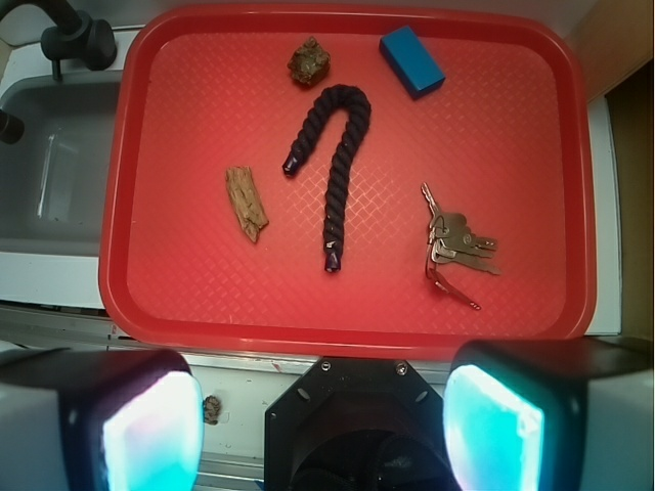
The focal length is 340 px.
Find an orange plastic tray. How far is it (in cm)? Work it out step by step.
Pixel: (143, 307)
Edges: (110, 172), (591, 190)
Apparent size = sqrt((591 - 110)^2 + (190 - 172)^2) = 481 px
True size: about 40.8 cm
Depth = focal length * true size / apparent size = 340 * 40.8 / 481 = 28.8 cm
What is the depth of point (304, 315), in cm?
27.5
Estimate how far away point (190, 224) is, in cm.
28.4
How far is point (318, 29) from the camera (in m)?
0.295
